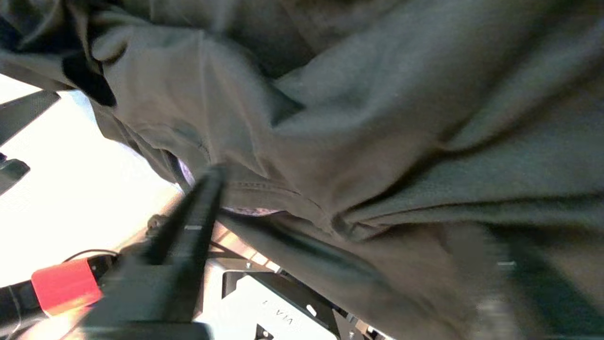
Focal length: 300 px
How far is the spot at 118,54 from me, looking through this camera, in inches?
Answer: 7.3 inches, roughly.
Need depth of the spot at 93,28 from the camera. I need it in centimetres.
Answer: About 19.2 centimetres from the camera.
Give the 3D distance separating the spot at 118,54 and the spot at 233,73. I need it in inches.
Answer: Close to 4.5 inches.
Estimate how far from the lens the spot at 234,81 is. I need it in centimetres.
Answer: 11.8 centimetres.
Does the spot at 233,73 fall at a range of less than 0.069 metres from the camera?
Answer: no
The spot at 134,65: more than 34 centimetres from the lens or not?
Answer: no
